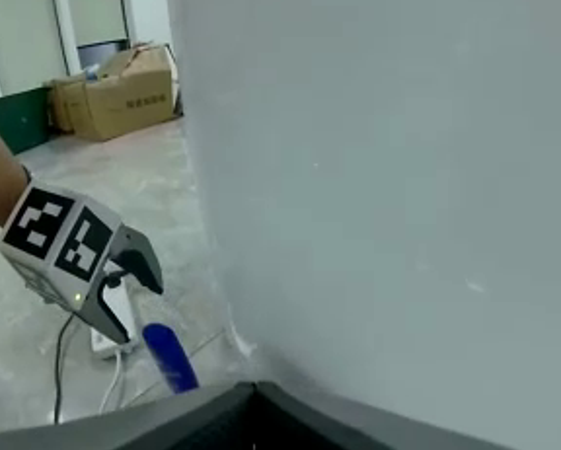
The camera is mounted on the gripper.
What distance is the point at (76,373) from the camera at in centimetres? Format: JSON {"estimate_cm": 44.6}
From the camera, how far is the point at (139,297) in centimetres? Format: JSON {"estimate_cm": 63.3}
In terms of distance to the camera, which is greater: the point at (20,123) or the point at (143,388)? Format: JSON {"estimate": "point at (20,123)"}
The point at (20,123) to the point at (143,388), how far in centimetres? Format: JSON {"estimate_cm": 282.5}
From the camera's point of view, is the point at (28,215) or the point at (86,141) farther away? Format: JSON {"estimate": "point at (86,141)"}
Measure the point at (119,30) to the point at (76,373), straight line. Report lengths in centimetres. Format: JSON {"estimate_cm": 401.2}
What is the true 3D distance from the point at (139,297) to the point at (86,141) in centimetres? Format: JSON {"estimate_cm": 207.7}
